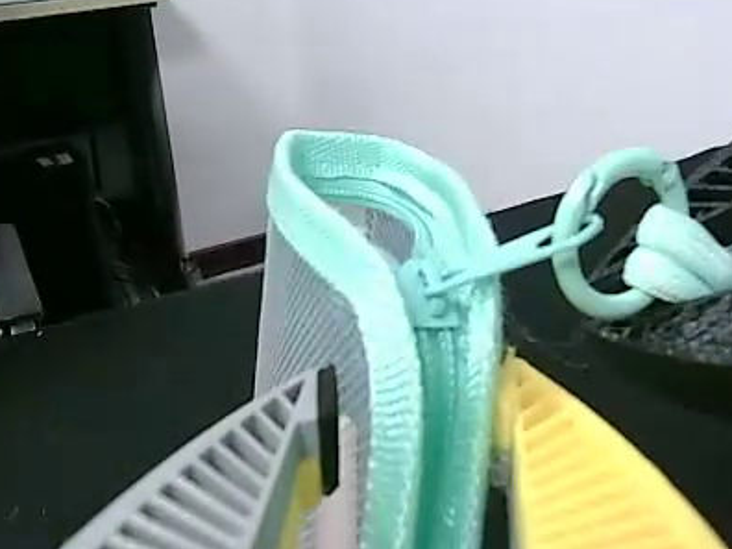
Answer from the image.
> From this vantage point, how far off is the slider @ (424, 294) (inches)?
roughly 5.6 inches
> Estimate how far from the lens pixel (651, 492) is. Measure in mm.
roughly 99 millimeters
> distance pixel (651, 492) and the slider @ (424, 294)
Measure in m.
roughly 0.054 meters
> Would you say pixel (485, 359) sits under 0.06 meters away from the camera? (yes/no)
no
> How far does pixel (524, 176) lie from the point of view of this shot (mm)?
roughly 1234 millimeters
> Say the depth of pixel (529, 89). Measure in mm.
roughly 1165 millimeters
